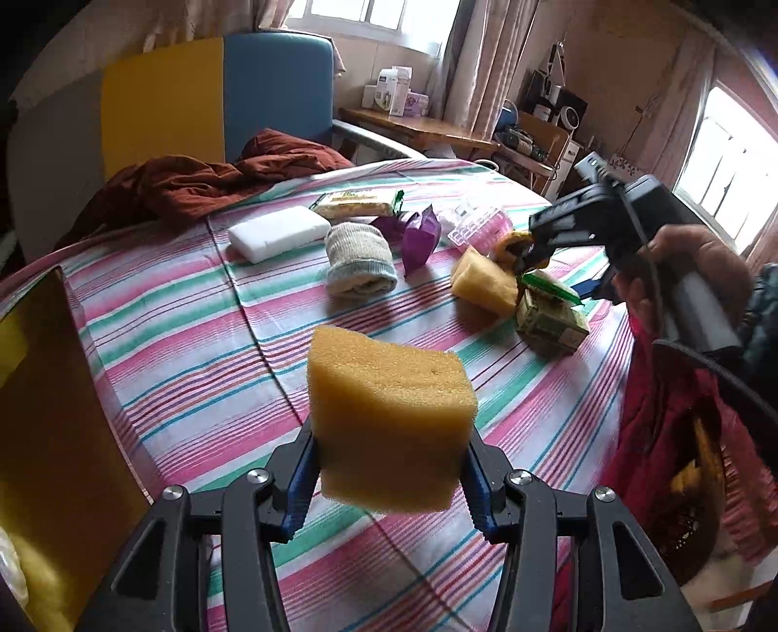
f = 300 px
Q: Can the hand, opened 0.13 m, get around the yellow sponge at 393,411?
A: Yes.
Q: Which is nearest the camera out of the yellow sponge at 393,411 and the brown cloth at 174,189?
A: The yellow sponge.
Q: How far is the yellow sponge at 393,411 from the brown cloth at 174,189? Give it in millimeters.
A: Approximately 349 mm.
